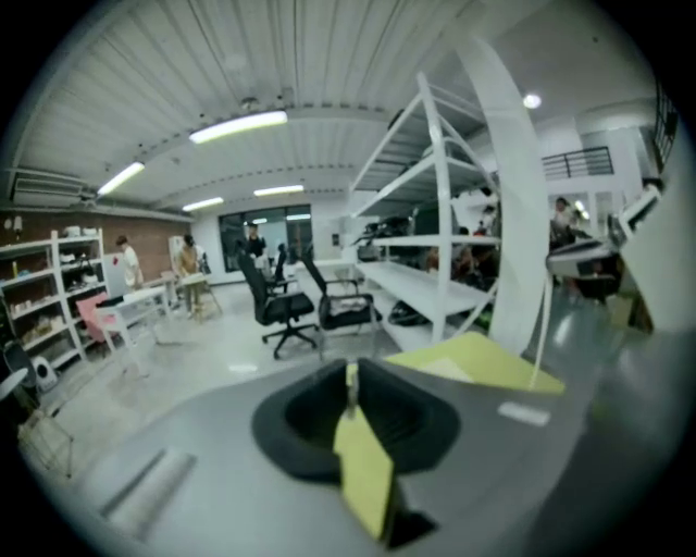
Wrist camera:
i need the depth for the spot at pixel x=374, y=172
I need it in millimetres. 1714 millimetres
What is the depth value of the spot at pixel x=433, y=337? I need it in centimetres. 85.6 centimetres
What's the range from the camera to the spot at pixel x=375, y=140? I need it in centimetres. 244.7 centimetres
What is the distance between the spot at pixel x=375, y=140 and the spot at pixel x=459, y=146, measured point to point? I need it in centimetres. 245.9 centimetres
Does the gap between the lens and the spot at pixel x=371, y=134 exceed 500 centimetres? no
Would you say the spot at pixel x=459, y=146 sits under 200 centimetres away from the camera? yes
